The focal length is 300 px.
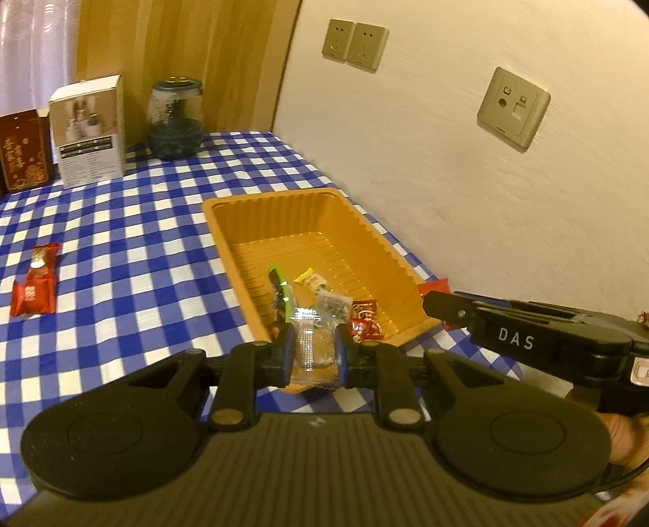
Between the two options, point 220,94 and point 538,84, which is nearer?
point 538,84

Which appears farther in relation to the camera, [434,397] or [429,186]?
[429,186]

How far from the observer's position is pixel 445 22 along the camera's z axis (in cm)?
31.9

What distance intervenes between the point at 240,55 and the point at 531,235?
2.250ft

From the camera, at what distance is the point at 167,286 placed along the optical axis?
34.0 centimetres

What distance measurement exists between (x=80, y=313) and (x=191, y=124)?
42.1 centimetres

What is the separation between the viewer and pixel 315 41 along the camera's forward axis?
0.554 metres

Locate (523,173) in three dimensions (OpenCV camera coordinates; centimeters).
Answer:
(26.7, -10.6, 31.0)

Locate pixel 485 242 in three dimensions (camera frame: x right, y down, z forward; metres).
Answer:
(0.243, -0.020, 0.382)

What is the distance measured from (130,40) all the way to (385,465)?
0.715 m

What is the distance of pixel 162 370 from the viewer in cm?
7.7

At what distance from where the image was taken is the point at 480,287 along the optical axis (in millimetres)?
402

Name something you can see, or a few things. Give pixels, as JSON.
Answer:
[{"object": "clear snack", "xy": [314, 351]}]

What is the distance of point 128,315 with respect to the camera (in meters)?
0.294

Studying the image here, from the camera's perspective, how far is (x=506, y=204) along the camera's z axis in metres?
0.342

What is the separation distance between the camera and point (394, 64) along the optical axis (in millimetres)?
422

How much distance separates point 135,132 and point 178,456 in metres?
0.716

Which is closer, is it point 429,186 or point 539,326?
point 539,326
